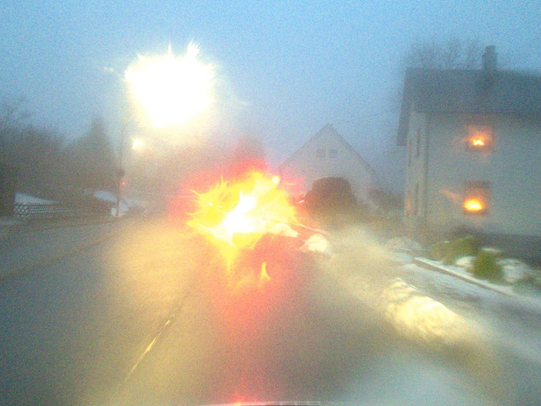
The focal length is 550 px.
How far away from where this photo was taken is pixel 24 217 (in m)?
23.6

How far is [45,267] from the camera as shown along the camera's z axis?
1186cm

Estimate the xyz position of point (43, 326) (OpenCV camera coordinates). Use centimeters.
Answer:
(-277, 144, 672)

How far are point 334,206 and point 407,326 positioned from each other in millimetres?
17061

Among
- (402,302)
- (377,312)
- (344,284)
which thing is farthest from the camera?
(344,284)

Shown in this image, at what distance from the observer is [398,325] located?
7023 millimetres

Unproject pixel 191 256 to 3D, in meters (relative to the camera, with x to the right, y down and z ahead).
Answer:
(-2.16, 1.39, 15.00)

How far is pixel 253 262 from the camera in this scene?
13.7m

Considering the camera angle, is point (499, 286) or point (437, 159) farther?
point (437, 159)

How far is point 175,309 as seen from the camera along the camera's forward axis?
766 centimetres

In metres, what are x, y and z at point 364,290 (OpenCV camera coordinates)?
(1.60, 1.43, 9.31)

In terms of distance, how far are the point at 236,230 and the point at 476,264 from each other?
10.8 metres

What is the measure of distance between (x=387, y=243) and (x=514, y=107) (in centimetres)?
1082

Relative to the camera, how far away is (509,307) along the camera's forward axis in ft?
26.3

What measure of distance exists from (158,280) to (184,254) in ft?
15.6

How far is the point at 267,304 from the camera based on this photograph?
8.16m

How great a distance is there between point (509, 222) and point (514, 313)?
1790 centimetres

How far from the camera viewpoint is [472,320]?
6342 mm

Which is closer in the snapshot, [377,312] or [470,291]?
[377,312]

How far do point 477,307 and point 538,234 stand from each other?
18.1 meters

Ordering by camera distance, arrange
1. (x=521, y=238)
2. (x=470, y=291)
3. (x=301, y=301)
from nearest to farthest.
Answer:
(x=301, y=301) < (x=470, y=291) < (x=521, y=238)

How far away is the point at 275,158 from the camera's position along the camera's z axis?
130ft

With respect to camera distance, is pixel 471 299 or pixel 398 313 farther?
pixel 471 299
